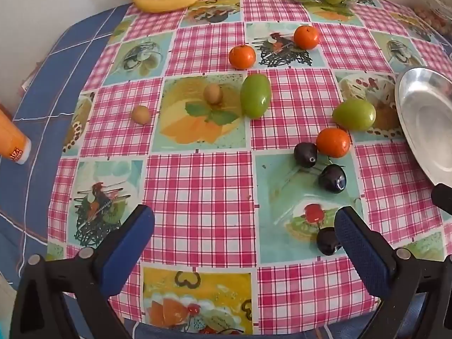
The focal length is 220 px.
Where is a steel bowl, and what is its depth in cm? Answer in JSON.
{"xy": [426, 91], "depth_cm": 26.8}
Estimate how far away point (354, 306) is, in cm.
15.3
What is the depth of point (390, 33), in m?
0.34
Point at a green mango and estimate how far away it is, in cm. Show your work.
Location: (255, 89)
Opposite edges: (240, 95), (271, 95)
Size in the image = 271 − 240 = 31 px
Actual size ≈ 3.7 cm
Distance from the camera = focal length × actual size ÷ size in the image = 220 × 3.7 ÷ 31 = 26.3 cm
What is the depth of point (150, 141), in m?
0.25
